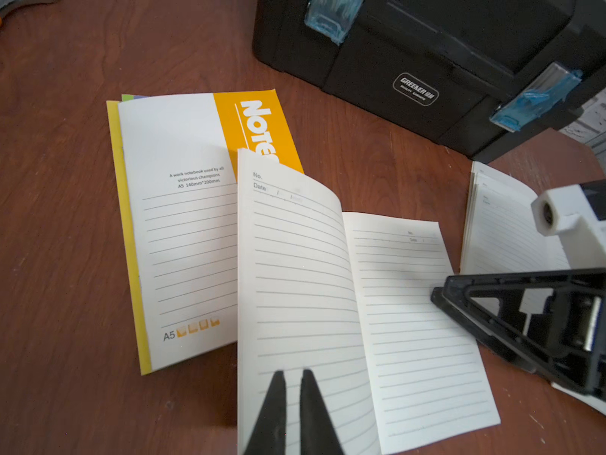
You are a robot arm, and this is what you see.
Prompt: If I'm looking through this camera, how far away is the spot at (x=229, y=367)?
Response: About 18.4 cm

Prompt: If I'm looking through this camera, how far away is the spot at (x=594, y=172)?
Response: About 58.9 cm

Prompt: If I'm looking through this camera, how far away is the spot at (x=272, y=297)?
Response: About 15.9 cm

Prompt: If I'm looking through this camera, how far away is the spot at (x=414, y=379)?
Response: About 23.2 cm

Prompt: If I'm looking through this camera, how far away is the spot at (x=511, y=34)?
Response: About 26.7 cm

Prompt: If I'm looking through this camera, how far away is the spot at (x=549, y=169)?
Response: About 51.2 cm

